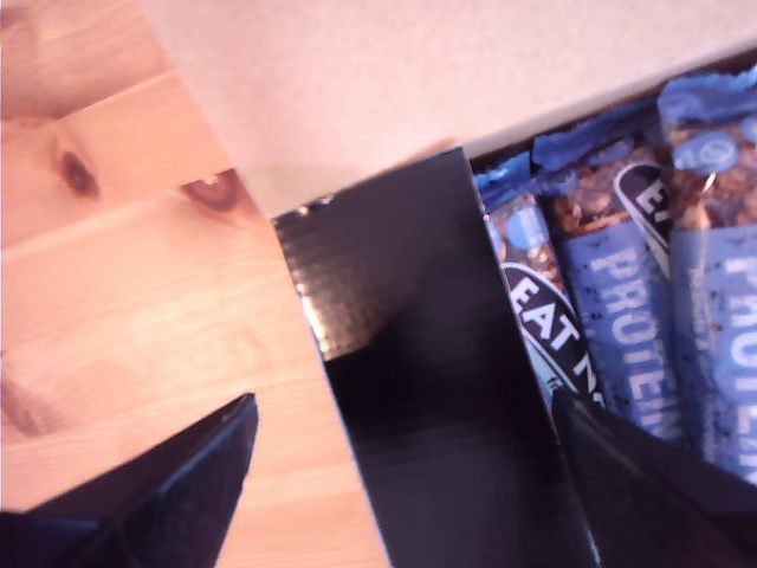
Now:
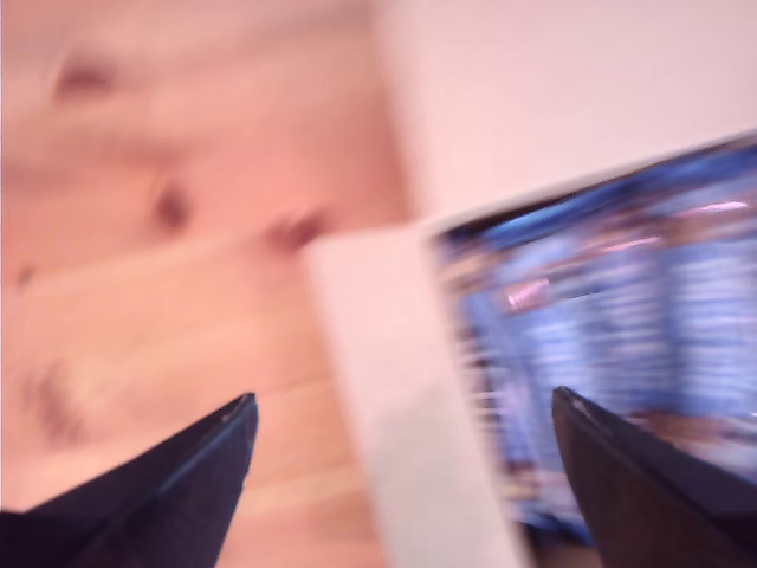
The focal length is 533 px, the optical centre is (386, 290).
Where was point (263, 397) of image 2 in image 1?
[227, 358]
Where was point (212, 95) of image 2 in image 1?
out of view
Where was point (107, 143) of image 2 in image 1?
[28, 18]
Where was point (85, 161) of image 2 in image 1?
[9, 45]
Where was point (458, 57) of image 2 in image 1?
out of view
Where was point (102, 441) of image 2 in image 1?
[68, 391]
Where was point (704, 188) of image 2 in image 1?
out of view
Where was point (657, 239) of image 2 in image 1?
out of view
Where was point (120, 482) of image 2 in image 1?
on the gripper
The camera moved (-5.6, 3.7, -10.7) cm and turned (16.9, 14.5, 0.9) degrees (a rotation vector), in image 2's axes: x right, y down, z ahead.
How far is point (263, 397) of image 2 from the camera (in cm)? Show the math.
In image 1: (227, 358)
Lens distortion: small
Without the rotation = (227, 358) rotated by (-16.9, -14.5, -0.9) degrees = (41, 555)
Parallax in x = 41 − 263 = -222 px
Pixels from centre = 41 − 386 = -345 px
Depth = (focal length × move right − pixels from centre × move ahead) ÷ parallax = (533 × (-5.6) − (-345) × (-10.7)) ÷ (-222) = (-2984.8 − 3691.5) ÷ (-222) = -6676.3 ÷ (-222) = 30.1 cm
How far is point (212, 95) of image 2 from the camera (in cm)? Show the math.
In image 1: out of view, so can't triangulate
Depth by eye ≈ 33.4 cm
